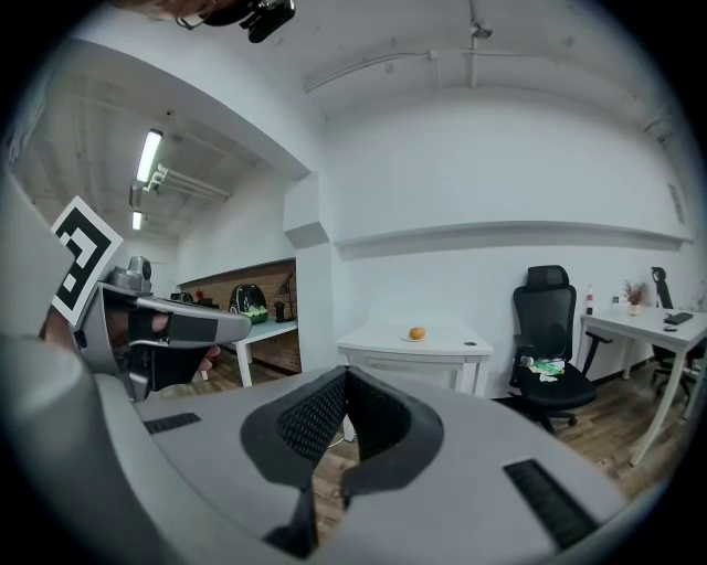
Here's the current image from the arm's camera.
How far apart, point to point, are the point at (262,345) and the point at (287,232), in metres? A rough figure will do. Return JSON.
Answer: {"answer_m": 1.56}
Could you estimate how far the point at (338,324) is from the camera, in metres? A rough figure will do. Return JSON.
Answer: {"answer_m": 1.39}
Is the point at (426,163) nearer than 2.7 m to the camera or not? Return JSON.
Answer: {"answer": true}
